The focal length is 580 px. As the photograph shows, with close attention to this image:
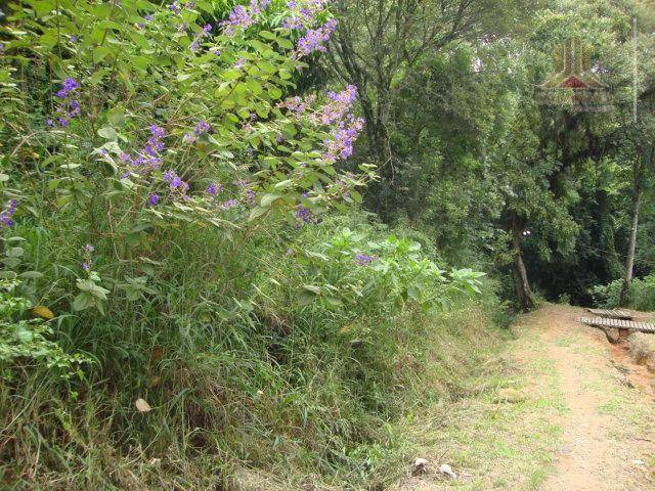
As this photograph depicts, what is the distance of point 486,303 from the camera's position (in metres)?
11.9

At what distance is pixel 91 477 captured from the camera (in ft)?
8.24

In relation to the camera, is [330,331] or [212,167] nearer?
[212,167]

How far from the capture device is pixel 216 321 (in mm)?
3361

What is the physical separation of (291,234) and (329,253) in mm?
400

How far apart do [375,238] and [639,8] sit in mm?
14078

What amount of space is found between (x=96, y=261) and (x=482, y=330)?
308 inches

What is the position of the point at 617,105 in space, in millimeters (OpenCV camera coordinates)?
(7443, -3584, 14867)

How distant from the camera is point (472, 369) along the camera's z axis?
22.2 ft

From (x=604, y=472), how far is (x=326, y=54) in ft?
25.2

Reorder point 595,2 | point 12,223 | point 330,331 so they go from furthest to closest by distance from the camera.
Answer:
point 595,2 > point 330,331 > point 12,223

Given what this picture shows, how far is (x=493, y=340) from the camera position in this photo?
9.73 meters

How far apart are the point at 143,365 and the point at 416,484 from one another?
1751 millimetres

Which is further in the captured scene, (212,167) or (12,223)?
(212,167)

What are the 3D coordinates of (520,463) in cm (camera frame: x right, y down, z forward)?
(124, 141, 373)

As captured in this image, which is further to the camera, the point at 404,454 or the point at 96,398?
the point at 404,454

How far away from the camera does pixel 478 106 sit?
10688 mm

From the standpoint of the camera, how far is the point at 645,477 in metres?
3.66

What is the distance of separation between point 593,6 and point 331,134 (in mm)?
16259

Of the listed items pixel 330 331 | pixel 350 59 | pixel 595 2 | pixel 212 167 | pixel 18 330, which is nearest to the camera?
pixel 18 330

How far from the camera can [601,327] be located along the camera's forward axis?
11773 millimetres

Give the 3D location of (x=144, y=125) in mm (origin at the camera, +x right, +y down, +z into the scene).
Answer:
(-1056, -695, 3352)

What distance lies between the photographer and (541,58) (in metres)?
14.0
